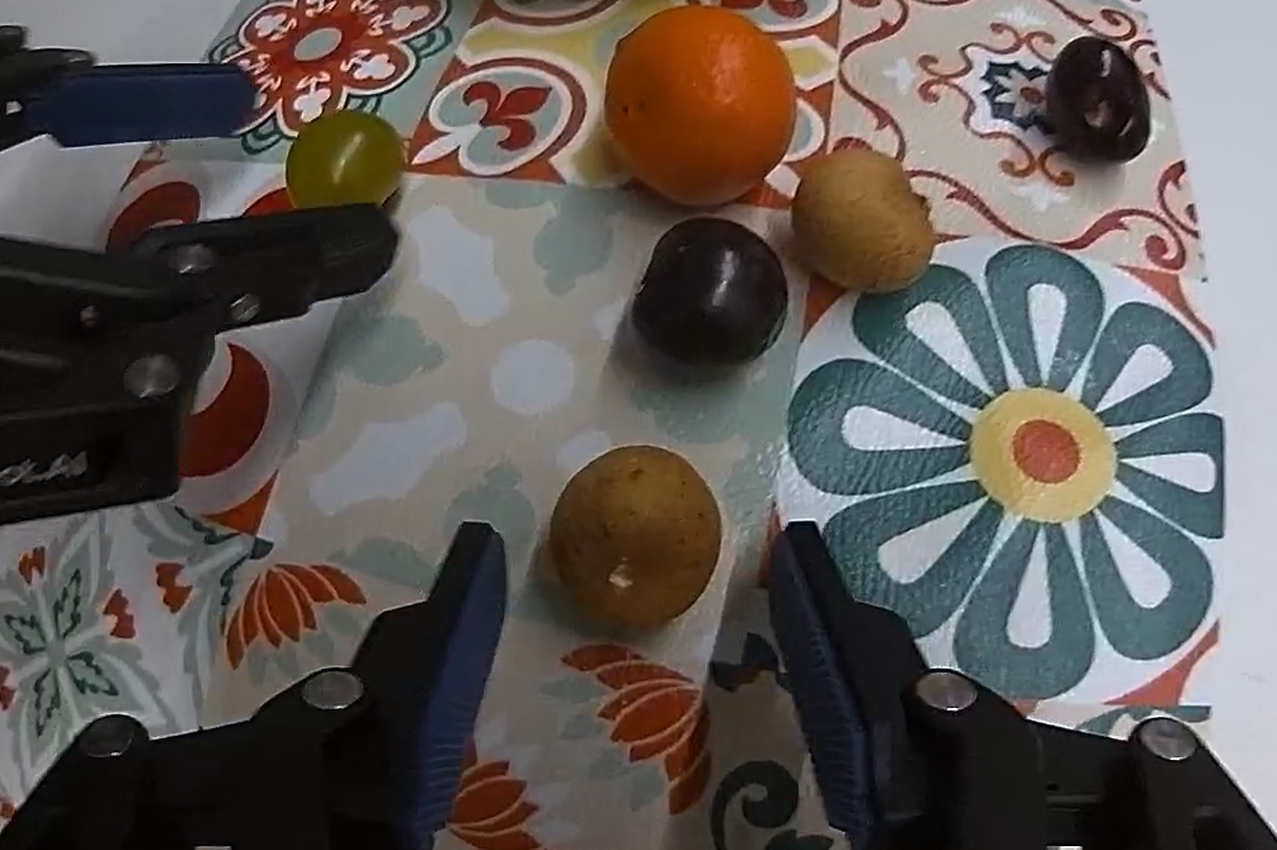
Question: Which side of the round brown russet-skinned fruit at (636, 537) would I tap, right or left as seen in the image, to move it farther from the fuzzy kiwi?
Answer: Right

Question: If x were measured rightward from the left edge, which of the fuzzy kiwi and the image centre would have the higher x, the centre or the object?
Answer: The object

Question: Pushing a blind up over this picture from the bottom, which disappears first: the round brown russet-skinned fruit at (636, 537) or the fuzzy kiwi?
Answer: The round brown russet-skinned fruit

